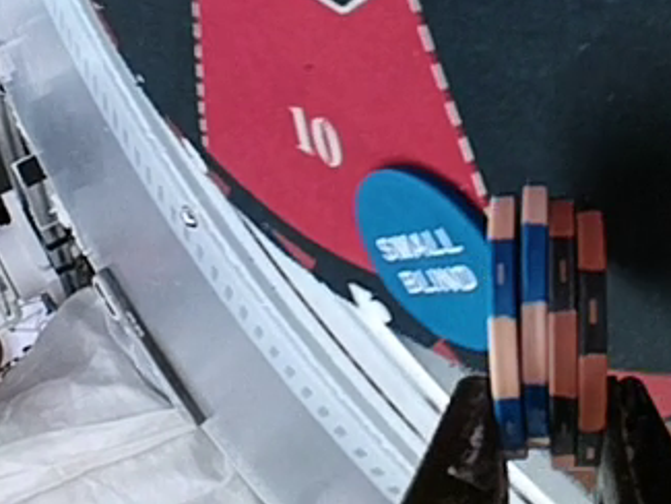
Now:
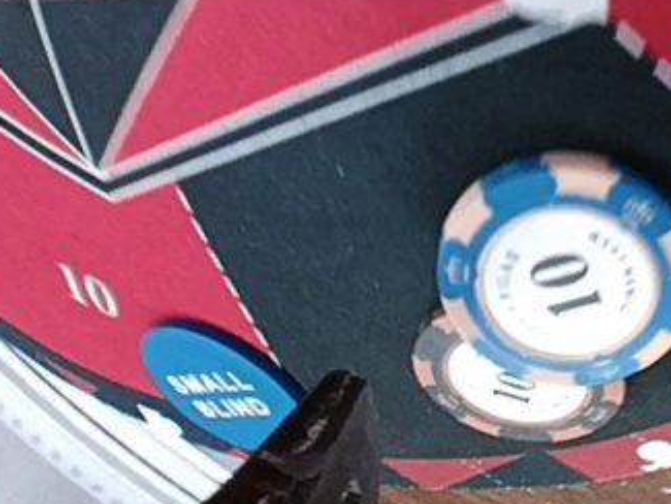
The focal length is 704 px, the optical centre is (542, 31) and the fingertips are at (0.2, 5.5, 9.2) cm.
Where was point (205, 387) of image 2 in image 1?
[413, 251]
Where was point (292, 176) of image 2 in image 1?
out of view
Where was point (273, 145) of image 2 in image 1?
out of view
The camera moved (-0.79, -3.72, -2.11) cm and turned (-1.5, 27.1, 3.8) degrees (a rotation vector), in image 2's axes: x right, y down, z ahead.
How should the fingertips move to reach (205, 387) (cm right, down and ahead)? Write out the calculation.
Same point in image 1: (413, 251)
Lens distortion: too large to triangulate
Estimated depth ≈ 14.2 cm
Right of the camera ≈ -8.2 cm
Down from the camera ≈ 8.6 cm
From the fingertips = (right, down, depth) − fingertips = (-8.2, 8.6, 14.2) − (0.2, 5.5, 9.2) = (-8.4, 3.1, 5.0) cm
Would closing now pinch that exact spot? no
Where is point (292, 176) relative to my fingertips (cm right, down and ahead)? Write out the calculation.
Same point in image 1: out of view, so can't triangulate
Estimated depth ≈ 11.1 cm
Right of the camera ≈ -4.2 cm
Down from the camera ≈ 2.4 cm
From the fingertips = (right, down, depth) − fingertips = (-4.2, 2.4, 11.1) − (0.2, 5.5, 9.2) = (-4.4, -3.1, 1.9) cm
Would closing now pinch that exact spot? no
